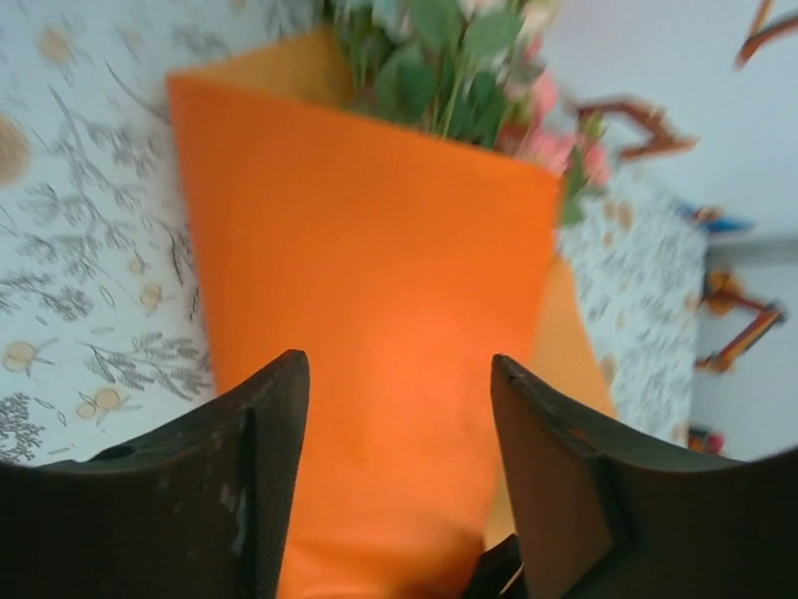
The distance from the camera to the orange sheet located at 383,250 is 268 mm.
Taken left-right from the claw, the orange sheet located at 383,250 is located 9 mm left.
